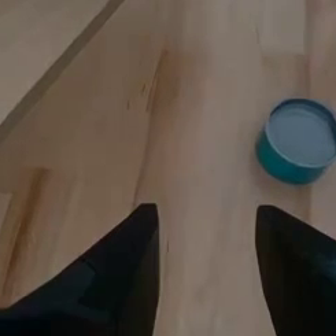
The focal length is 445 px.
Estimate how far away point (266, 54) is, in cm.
41.6
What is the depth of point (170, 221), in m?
0.33
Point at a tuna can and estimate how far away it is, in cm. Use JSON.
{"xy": [299, 137], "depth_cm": 34.7}
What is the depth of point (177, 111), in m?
0.38
